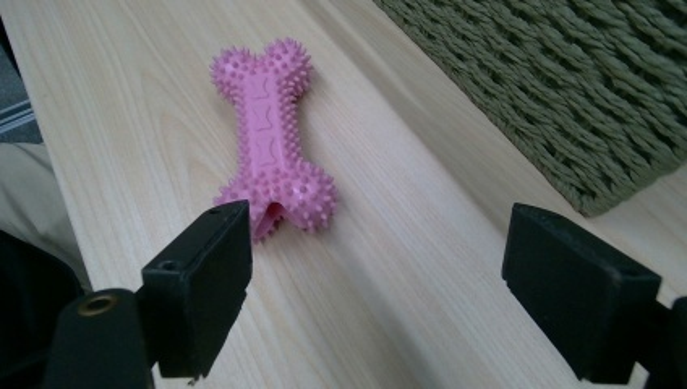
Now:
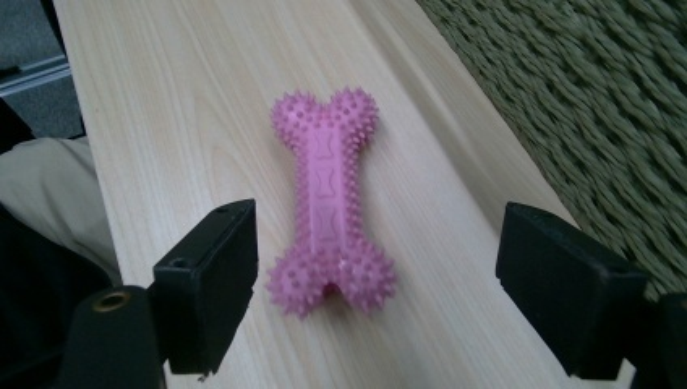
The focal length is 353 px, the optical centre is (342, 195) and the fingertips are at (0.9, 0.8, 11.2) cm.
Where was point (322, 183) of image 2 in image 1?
[260, 118]
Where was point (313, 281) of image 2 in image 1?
[255, 199]
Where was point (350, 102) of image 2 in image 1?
[282, 50]
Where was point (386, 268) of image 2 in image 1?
[325, 182]
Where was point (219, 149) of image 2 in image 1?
[167, 116]
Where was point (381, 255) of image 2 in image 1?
[319, 172]
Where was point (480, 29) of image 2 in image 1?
out of view
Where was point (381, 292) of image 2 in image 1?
[321, 203]
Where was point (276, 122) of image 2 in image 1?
[214, 76]
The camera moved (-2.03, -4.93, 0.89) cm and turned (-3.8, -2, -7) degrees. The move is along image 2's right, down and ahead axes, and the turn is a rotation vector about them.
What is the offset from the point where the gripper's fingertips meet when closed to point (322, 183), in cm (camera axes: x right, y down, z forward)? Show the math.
In image 1: (260, 118)
Lens distortion: small
Corrected for the turn = (260, 118) rotated by (3.8, 2, 7) degrees = (283, 85)
Parallax in y = 85 - 183 = -98 px
Pixels from centre = 85 - 195 = -110 px
Depth = (focal length × move down - pixels from centre × move ahead) / parallax = (353 × (-4.93) - (-110) × 0.89) / (-98) = (-1740.29 - (-97.9)) / (-98) = -1642.39 / (-98) = 16.8 cm
Right of the camera = (x - centre x) × depth / focal length = (322 - 342) × 16.8 / 353 = -1.0 cm
Down from the camera = (y - centre y) × depth / focal length = (183 - 195) × 16.8 / 353 = -0.6 cm
Offset = (right, down, depth) - fingertips = (-1.0, -0.6, 16.8) - (0.9, 0.8, 11.2) = (-1.9, -1.4, 5.6) cm
Would closing now pinch that exact spot? no
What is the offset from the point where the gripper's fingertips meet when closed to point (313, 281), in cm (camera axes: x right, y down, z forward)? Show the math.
In image 1: (255, 199)
Lens distortion: small
Corrected for the turn = (255, 199) rotated by (3.8, 2, 7) degrees = (269, 166)
Parallax in y = 166 - 281 = -115 px
Pixels from centre = 166 - 195 = -29 px
Depth = (focal length × move down - pixels from centre × move ahead) / parallax = (353 × (-4.93) - (-29) × 0.89) / (-115) = (-1740.29 - (-25.81)) / (-115) = -1714.48 / (-115) = 14.9 cm
Right of the camera = (x - centre x) × depth / focal length = (313 - 342) × 14.9 / 353 = -1.2 cm
Down from the camera = (y - centre y) × depth / focal length = (281 - 195) × 14.9 / 353 = 3.6 cm
Offset = (right, down, depth) - fingertips = (-1.2, 3.6, 14.9) - (0.9, 0.8, 11.2) = (-2.1, 2.8, 3.7) cm
Would closing now pinch that exact spot? no
